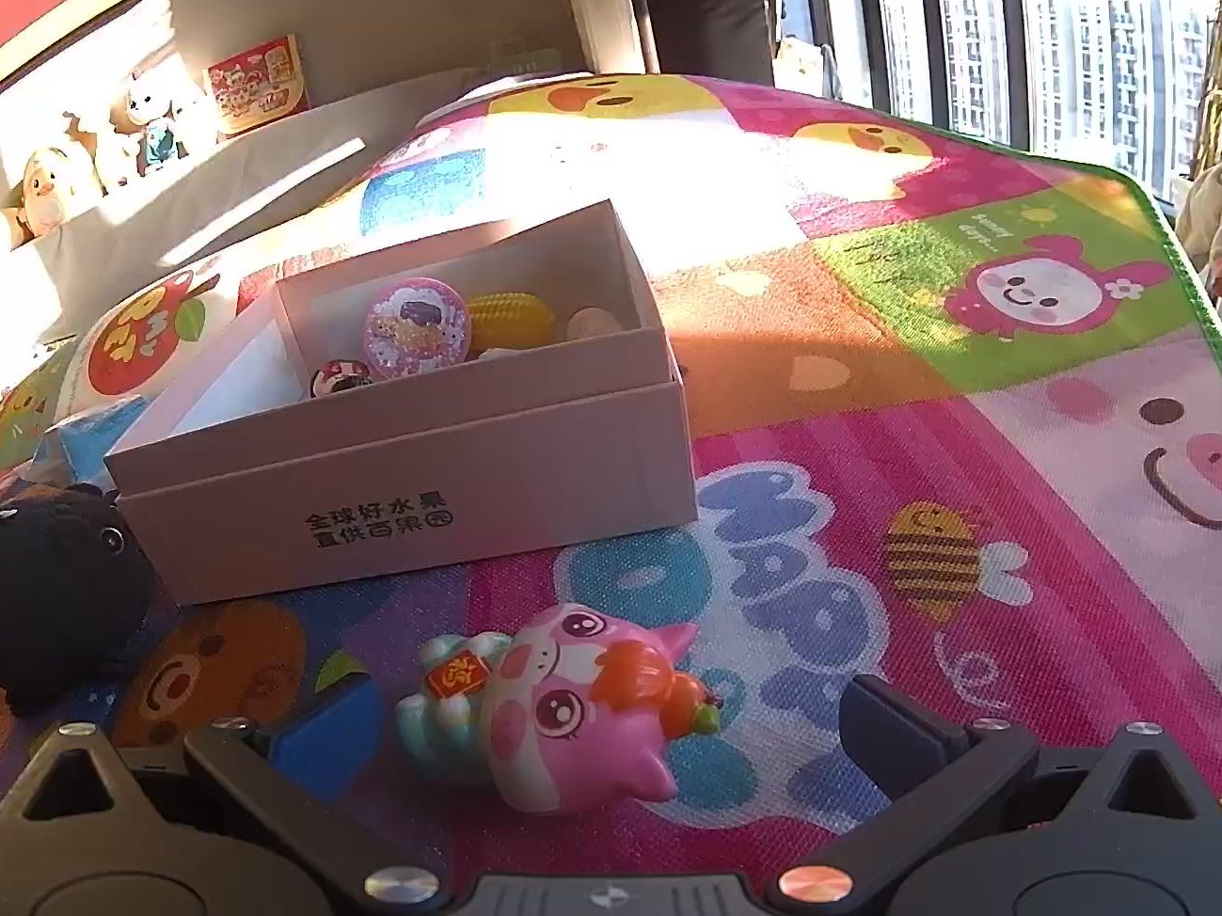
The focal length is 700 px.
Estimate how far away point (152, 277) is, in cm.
128.2
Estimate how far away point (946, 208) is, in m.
0.392
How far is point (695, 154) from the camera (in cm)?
45.8
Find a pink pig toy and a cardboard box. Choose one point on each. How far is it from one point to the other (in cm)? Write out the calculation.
Pink pig toy: at (580, 707), depth ≈ 12.9 cm
Cardboard box: at (251, 486), depth ≈ 19.9 cm
Gap across the image ≈ 11.6 cm
Depth gap = 19.9 - 12.9 = 7.0 cm
Straight-line distance = √(gap across the image² + depth gap²) = √(11.6² + 7.0²) = 13.5 cm
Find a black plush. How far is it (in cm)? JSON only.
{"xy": [47, 589], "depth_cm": 17.7}
